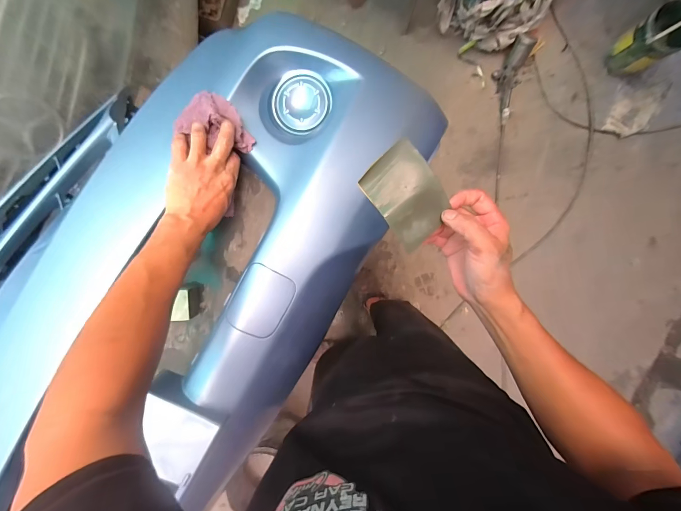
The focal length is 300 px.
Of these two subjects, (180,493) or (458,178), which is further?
(458,178)

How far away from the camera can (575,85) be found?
1178mm

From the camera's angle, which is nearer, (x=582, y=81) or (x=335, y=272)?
(x=335, y=272)

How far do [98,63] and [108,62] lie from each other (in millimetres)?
25

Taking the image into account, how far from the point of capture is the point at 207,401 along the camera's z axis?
418mm

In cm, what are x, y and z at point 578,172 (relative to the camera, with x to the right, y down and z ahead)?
(96.6, -33.8, 123.7)

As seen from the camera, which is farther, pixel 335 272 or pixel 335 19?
pixel 335 19

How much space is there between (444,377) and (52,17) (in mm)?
1156

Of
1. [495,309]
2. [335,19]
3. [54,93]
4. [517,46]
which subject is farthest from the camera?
[335,19]

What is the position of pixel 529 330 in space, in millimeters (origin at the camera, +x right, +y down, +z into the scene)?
(212, 84, 341)

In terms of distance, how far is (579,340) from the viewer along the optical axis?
1.381 m

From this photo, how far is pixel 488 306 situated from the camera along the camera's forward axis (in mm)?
350

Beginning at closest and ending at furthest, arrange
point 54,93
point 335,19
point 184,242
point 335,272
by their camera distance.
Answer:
1. point 184,242
2. point 335,272
3. point 54,93
4. point 335,19

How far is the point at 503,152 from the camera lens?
1.261 meters

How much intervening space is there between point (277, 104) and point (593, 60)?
132.4 cm

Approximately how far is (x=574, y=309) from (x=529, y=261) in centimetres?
28.8

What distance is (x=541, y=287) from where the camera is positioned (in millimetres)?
1403

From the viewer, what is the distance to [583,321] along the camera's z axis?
52.68 inches

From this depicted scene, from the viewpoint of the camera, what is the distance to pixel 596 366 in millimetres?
1364

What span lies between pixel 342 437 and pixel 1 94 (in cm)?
105.6

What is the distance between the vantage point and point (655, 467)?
28.7cm

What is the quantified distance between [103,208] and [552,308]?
5.479 feet

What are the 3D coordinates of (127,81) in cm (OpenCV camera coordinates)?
(-63.1, -51.6, 90.1)
